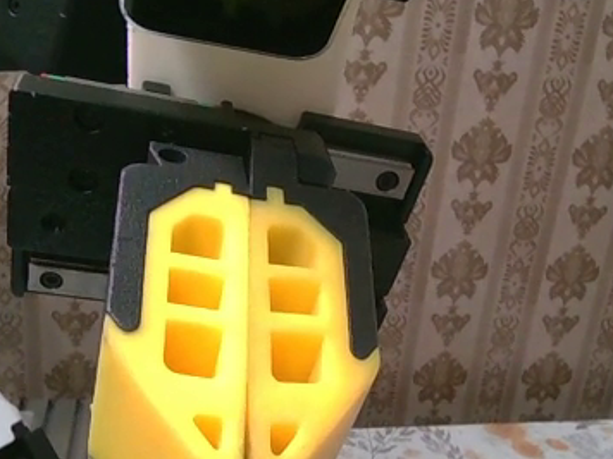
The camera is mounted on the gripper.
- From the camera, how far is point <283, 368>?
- 0.122 m
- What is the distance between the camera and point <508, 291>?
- 0.799 m
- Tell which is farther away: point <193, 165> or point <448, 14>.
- point <448, 14>
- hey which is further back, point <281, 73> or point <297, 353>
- point <281, 73>
